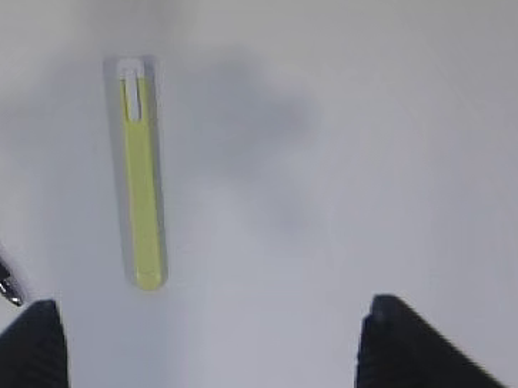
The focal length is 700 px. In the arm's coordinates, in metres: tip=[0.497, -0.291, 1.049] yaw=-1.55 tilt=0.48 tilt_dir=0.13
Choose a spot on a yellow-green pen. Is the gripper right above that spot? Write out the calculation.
Yellow-green pen: at (140, 173)
Going straight down, the gripper lands at: (225, 243)
Error right in the image ≈ -0.046 m
Error up in the image ≈ 0.038 m
Image right, in the arm's axes = (cos(yaw), sin(yaw)) = (cos(-1.55), sin(-1.55)) = (0.021, -1.000)
Image up, in the arm's axes = (-sin(yaw), cos(yaw)) = (1.000, 0.021)
Move = error right · image right + error up · image up = -0.046 · (0.021, -1.000) + 0.038 · (1.000, 0.021) = (0.037, 0.047) m
New position = tip + move = (0.497, -0.291) + (0.037, 0.047) = (0.534, -0.244) m
Length of the move = √(0.037² + 0.047²) = 0.060 m
Lined up (within 0.02 m)? 0.060 ≥ 0.02, so no
